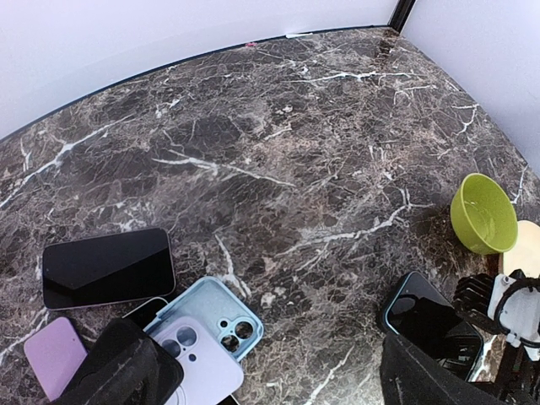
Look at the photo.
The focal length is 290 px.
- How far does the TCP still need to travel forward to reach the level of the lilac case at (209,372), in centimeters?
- approx. 6.6 cm
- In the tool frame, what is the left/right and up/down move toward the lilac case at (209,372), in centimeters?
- 4.5 cm left, 11.5 cm down
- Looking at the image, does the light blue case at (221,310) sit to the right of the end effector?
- no
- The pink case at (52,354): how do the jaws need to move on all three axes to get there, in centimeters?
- 20.7 cm left, 12.9 cm down, 6.2 cm forward
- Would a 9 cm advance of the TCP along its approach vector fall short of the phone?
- yes
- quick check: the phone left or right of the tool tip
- right
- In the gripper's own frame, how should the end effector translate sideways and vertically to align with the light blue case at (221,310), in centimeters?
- 4.0 cm left, 9.7 cm down
